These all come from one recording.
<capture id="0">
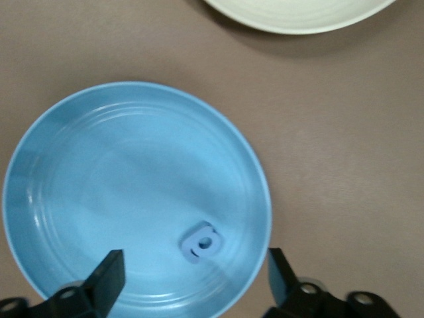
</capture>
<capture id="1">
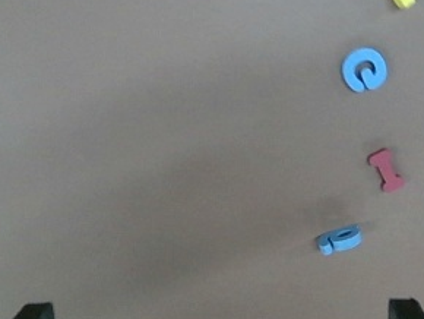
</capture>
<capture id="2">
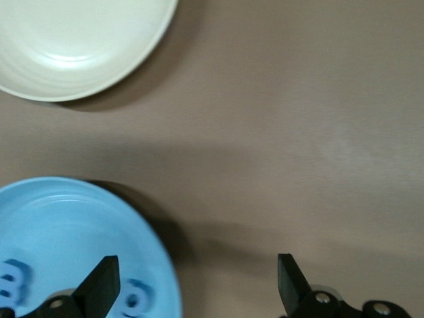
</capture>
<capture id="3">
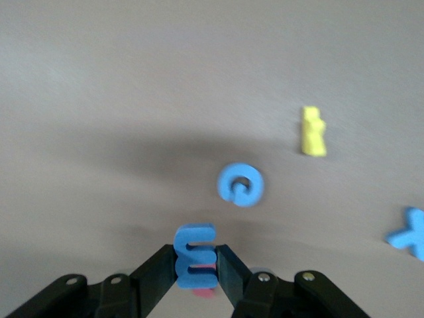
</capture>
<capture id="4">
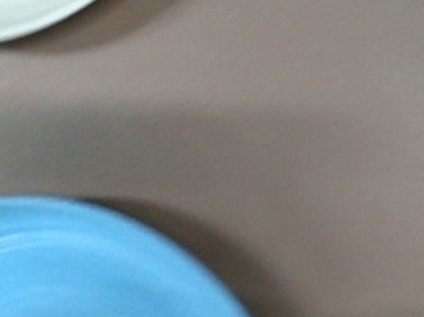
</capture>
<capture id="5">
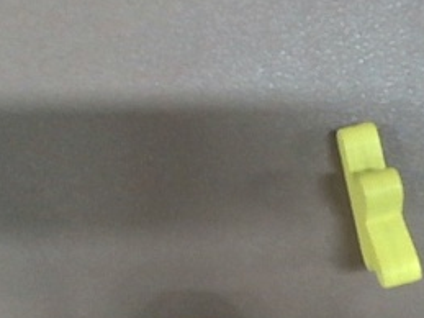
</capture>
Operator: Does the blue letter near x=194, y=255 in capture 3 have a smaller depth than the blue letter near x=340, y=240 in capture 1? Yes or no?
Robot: Yes.
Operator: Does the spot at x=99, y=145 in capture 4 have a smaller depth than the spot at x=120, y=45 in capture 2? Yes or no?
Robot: No.
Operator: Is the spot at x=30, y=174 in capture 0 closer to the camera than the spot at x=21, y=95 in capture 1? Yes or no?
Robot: Yes.
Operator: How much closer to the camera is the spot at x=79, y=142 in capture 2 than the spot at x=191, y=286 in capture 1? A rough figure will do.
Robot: 10 inches.
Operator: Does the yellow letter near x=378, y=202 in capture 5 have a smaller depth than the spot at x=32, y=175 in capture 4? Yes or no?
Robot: Yes.
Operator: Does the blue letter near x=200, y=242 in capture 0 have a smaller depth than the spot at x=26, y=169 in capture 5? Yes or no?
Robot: No.
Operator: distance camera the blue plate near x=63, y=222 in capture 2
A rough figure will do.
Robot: 9 inches.
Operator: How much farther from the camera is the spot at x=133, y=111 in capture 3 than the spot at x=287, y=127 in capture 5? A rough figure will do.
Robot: 2 inches.
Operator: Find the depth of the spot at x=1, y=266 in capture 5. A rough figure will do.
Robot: 6 inches.
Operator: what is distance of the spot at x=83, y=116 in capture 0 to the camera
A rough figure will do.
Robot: 7 inches.
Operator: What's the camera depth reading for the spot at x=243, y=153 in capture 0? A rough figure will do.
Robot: 7 inches.
